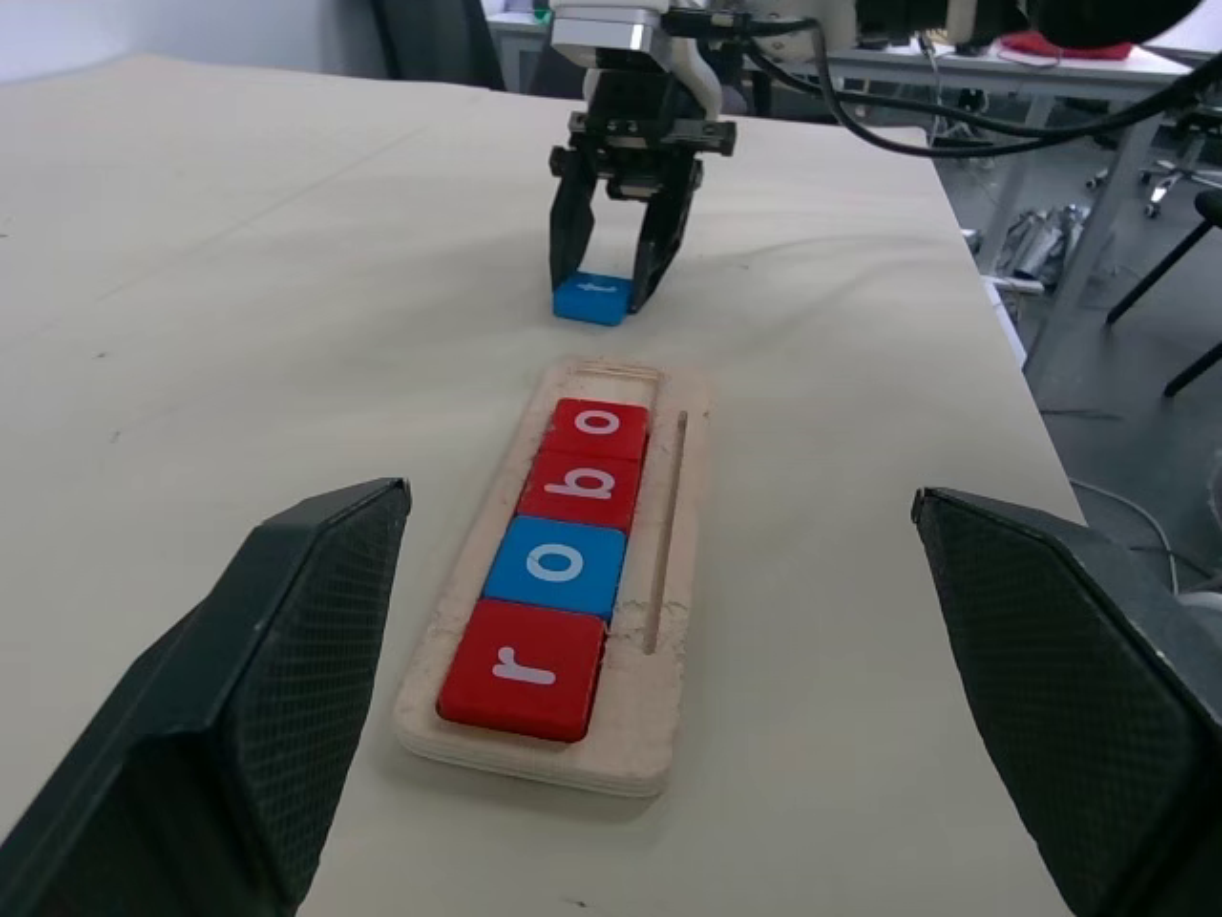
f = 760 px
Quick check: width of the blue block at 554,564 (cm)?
It measures about 3.3 cm.

